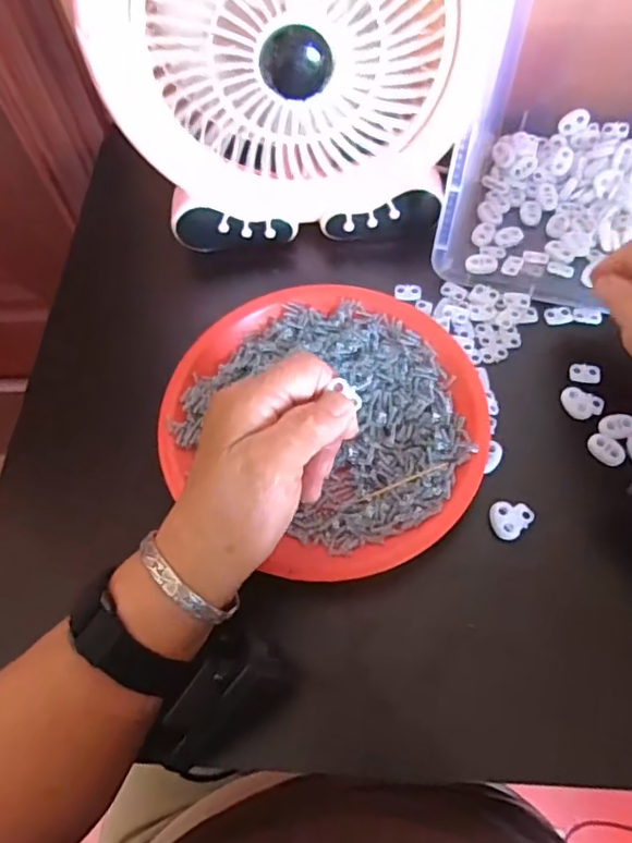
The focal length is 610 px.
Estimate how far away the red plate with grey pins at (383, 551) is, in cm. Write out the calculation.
Opposite edges: (156, 433), (490, 433)
Physical size ≈ 21.1 cm
Size in pixels = 490 - 156 = 334 px
Depth = focal length · physical size / size in pixels = 610 · 21.1 / 334 = 38.5 cm
